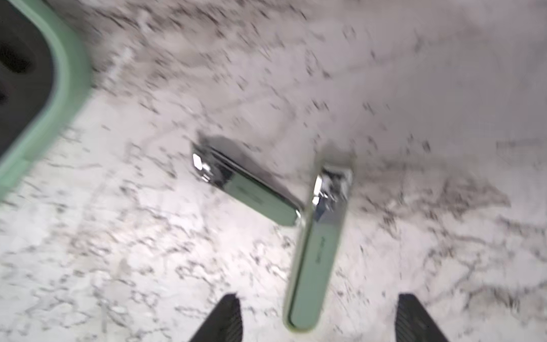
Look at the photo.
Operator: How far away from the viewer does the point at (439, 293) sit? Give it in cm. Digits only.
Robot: 18
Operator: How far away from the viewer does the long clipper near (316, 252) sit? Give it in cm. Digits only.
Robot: 18
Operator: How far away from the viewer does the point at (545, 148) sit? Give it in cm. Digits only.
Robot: 16
